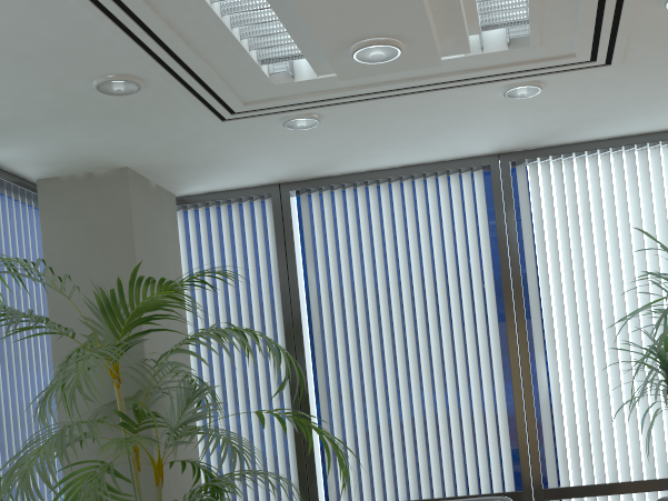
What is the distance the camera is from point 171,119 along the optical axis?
548 cm

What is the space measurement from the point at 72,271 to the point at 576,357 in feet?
10.8

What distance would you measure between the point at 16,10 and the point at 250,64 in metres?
1.10

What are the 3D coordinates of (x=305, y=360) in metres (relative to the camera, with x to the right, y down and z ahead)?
(-0.20, 0.75, 6.72)

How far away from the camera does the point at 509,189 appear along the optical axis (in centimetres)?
661

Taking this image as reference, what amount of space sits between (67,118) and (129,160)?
2.76 feet

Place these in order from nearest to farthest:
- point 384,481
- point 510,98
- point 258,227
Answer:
point 510,98
point 384,481
point 258,227

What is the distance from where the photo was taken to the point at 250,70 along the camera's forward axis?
4886 millimetres

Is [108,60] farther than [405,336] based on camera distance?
No

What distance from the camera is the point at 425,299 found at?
22.2ft

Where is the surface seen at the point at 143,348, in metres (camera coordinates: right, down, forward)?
(-1.16, 0.60, 6.08)

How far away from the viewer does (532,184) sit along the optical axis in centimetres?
671

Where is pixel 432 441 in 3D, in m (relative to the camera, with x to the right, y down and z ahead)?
(0.67, 1.29, 6.56)

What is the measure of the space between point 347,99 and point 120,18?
1485mm

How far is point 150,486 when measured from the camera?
5.93m

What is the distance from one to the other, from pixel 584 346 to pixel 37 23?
3941mm

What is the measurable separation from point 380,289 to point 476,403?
1032 millimetres

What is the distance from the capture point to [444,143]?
20.8ft

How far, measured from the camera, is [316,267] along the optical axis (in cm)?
697

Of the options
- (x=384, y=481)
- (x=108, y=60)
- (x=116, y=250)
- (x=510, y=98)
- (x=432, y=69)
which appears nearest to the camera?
(x=108, y=60)

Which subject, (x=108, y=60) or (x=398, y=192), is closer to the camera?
(x=108, y=60)

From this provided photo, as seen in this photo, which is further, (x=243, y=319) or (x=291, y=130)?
(x=243, y=319)

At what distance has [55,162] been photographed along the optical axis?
20.0ft
